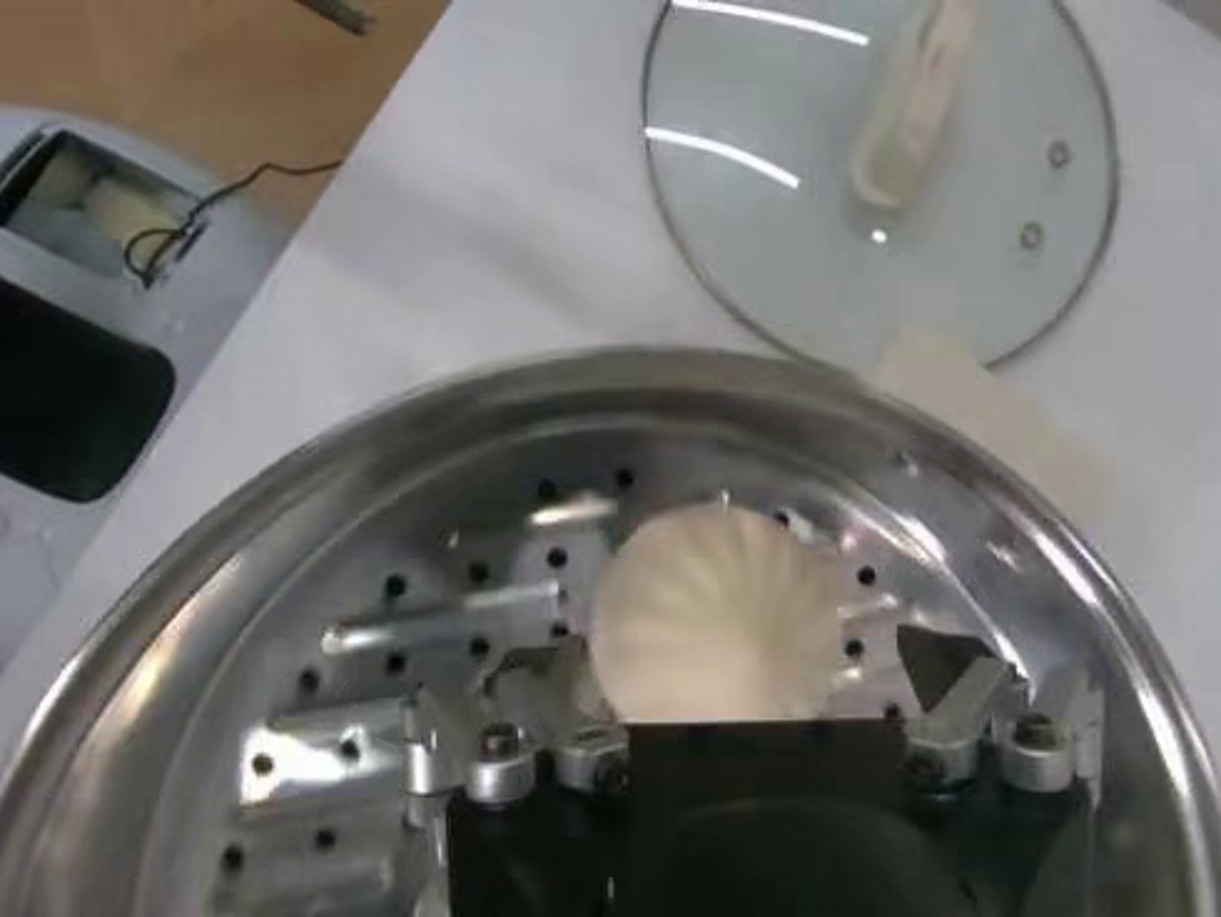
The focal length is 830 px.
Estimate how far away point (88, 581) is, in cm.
37.0
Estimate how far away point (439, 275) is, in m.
0.414
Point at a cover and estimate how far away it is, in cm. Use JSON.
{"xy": [878, 160], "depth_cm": 41.7}
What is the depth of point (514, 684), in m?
0.176
